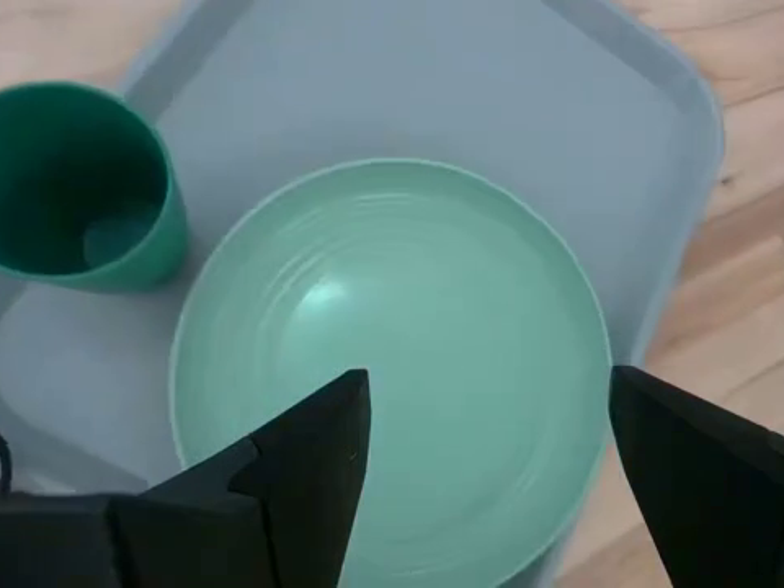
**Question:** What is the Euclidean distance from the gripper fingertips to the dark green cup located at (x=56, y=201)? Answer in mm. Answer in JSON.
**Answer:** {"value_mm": 259}

